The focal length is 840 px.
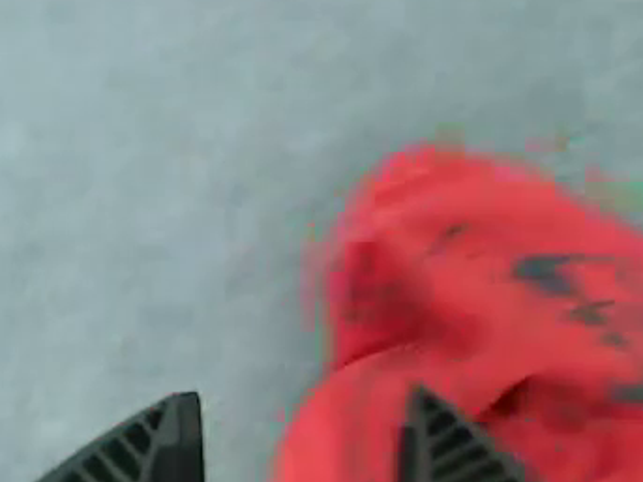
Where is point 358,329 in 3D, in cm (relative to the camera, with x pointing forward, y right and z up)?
(34.0, 1.5, -3.5)

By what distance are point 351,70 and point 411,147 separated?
0.048 meters

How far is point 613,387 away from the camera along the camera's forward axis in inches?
12.68

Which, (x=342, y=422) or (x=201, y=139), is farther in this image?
(x=201, y=139)

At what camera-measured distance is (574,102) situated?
0.375m

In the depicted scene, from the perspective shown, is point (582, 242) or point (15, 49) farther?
point (15, 49)

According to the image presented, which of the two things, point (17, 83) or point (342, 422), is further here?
point (17, 83)

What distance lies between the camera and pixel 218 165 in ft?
1.214

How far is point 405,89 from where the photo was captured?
38.2 cm

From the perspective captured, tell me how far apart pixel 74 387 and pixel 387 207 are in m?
0.147

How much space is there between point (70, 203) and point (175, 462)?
0.880 feet

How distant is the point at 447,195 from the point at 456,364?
0.071 metres

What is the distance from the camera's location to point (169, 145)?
37.5cm

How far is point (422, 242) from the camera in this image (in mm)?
343

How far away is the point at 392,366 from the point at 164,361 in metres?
0.091

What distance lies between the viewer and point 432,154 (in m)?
0.365

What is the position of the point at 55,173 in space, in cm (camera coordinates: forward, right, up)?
(37.2, -11.9, 3.0)

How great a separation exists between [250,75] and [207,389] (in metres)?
0.146

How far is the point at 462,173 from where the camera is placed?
35.9 cm

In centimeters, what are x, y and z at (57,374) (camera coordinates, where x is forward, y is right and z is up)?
(33.4, -10.7, -5.4)

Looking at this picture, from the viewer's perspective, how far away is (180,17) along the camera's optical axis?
1.325 feet
